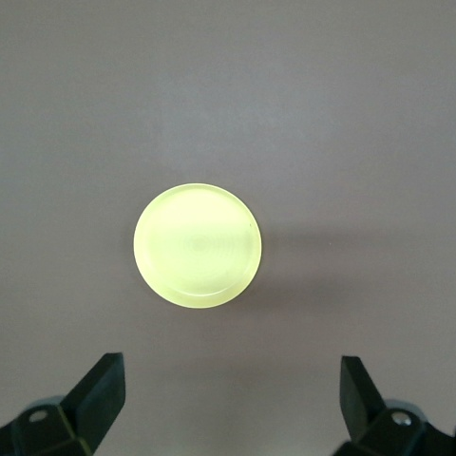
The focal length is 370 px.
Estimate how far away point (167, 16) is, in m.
0.501
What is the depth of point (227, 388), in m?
0.586
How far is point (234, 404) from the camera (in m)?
0.591
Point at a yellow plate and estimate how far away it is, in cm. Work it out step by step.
Location: (197, 242)
Edge pixels: (134, 245), (260, 245)
Apparent span = 260 - 134 = 126 px
True span ≈ 18.5 cm
Distance from the camera = focal length · true span / apparent span = 370 · 18.5 / 126 = 54.3 cm
